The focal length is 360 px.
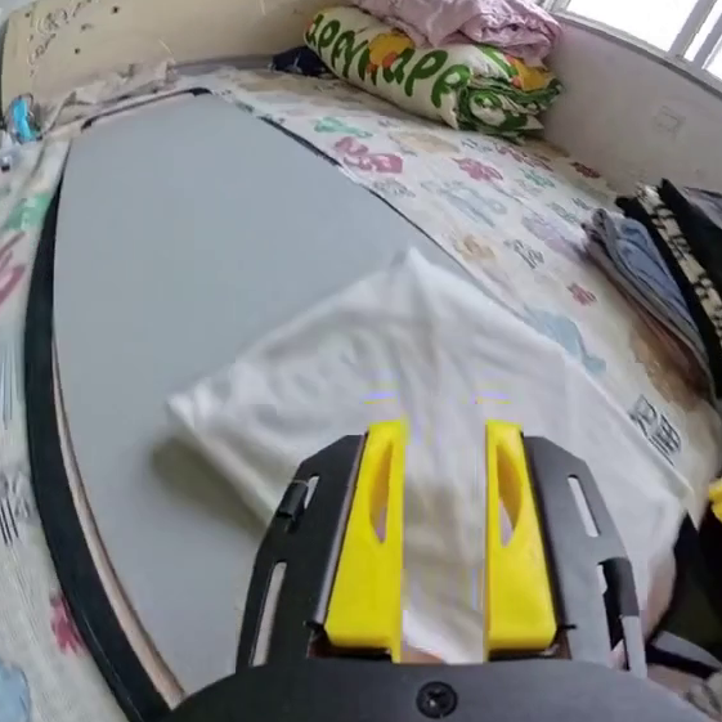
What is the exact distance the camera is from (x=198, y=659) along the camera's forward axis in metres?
0.237

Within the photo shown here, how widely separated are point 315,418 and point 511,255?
2.073 ft

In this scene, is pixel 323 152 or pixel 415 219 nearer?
pixel 415 219

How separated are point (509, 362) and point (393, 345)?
0.506 feet

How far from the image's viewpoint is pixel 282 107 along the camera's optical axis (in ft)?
4.376

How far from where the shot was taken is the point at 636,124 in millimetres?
1320

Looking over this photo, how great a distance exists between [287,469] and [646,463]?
473mm

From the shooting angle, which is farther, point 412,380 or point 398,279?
point 398,279

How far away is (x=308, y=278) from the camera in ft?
1.877

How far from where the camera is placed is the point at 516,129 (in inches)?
65.64

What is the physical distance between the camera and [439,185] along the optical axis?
0.959 metres

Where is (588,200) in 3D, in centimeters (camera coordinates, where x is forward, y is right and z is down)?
(131.6, 94.8, -75.3)

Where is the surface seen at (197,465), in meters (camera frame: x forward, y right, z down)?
(0.347, -0.170, 0.099)

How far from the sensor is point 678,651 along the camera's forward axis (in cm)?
48.5

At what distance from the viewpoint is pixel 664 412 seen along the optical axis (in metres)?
0.540

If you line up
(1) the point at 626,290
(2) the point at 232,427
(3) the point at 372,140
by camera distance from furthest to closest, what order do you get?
(3) the point at 372,140, (1) the point at 626,290, (2) the point at 232,427

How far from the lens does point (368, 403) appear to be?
15.42 inches

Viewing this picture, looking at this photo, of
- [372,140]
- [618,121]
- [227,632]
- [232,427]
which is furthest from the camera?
[618,121]

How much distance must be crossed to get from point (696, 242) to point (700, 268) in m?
0.071

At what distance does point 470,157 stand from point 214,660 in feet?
5.053

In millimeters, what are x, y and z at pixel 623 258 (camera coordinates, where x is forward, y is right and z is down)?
(745, 642, -289)

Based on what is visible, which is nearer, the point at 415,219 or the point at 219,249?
the point at 219,249

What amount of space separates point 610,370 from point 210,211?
0.845m
